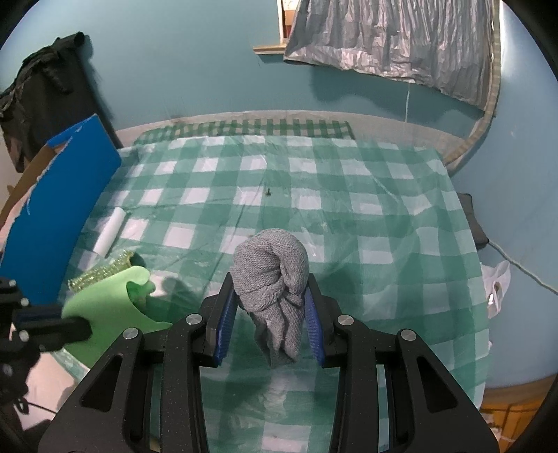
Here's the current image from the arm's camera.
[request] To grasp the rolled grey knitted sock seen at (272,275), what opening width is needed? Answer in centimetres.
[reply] 3.3cm
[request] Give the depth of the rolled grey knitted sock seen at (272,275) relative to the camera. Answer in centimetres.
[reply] 9.9cm
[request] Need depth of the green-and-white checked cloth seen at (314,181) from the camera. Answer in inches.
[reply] 9.8in
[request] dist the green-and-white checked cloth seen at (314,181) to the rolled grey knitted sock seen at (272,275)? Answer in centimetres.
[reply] 17.5cm
